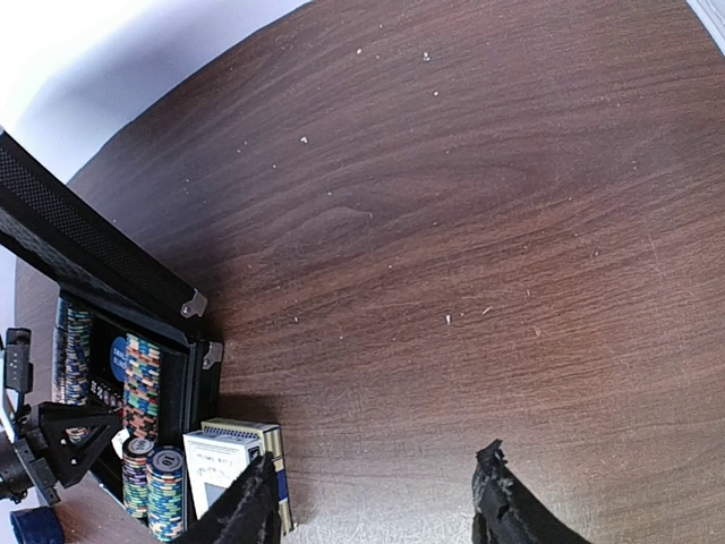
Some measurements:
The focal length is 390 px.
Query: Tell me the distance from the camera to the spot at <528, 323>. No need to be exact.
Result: Around 20cm
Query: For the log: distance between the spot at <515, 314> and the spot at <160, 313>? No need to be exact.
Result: Around 23cm
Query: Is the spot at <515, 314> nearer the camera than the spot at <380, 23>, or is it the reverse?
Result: The spot at <515, 314>
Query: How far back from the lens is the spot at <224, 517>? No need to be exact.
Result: Around 6cm
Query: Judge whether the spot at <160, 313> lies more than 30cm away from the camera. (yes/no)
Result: No
